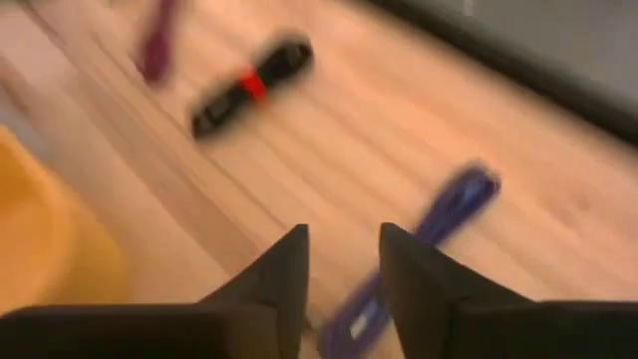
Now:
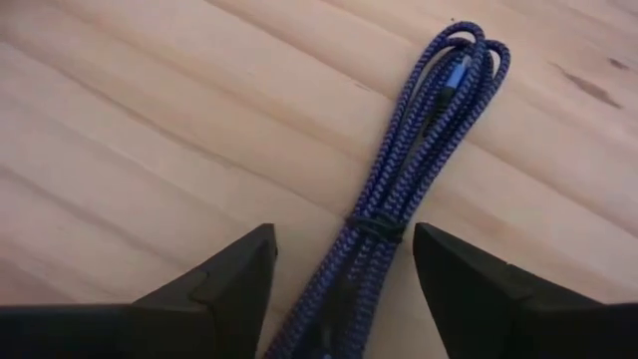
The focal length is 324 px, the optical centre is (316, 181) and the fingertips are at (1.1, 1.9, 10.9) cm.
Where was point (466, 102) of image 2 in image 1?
[470, 204]
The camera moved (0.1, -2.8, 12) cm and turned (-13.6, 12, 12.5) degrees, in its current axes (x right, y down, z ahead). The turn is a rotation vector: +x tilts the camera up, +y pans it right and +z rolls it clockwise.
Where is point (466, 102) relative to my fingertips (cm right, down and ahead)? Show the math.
Same point in image 1: (470, 204)
Lens distortion: small
With the camera's turn undone = (470, 204) rotated by (13.6, -12, -12.5) degrees = (389, 103)
Shift in x = 389 - 466 = -77 px
Pixels from centre = 389 - 316 = 73 px
Depth = (focal length × move right - pixels from centre × move ahead) / shift = (324 × 0.1 - 73 × 12) / (-77) = (32.4 - 876) / (-77) = -843.6 / (-77) = 11.0 cm
Right of the camera = (x - centre x) × depth / focal length = (466 - 316) × 11.0 / 324 = 5.1 cm
Down from the camera = (y - centre y) × depth / focal length = (102 - 181) × 11.0 / 324 = -2.7 cm
Offset = (right, down, depth) - fingertips = (5.1, -2.7, 11.0) - (1.1, 1.9, 10.9) = (4.0, -4.6, 0.1) cm
Between the fingers? no
